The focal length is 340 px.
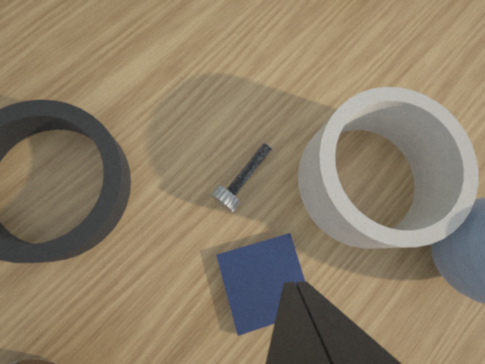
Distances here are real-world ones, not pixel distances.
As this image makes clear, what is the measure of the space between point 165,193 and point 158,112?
57 millimetres

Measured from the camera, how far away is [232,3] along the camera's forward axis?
10.11 inches

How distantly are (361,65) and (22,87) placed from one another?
24.3cm

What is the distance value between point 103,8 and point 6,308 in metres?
0.211

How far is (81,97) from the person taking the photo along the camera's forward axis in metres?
0.231

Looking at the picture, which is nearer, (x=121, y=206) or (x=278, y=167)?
(x=121, y=206)

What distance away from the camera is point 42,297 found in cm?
20.3

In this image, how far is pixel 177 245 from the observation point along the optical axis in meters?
0.216

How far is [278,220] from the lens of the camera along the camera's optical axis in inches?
8.87

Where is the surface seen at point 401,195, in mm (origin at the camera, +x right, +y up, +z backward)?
(112, -9, -237)

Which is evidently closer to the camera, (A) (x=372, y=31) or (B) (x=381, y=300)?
(B) (x=381, y=300)

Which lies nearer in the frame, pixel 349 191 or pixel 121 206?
pixel 121 206

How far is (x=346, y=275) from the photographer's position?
222 mm

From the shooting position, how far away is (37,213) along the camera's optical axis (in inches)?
8.35

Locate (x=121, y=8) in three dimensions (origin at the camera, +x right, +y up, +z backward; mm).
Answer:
(-89, 128, -247)

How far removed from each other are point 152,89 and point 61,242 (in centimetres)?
11.7

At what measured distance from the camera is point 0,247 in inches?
7.24
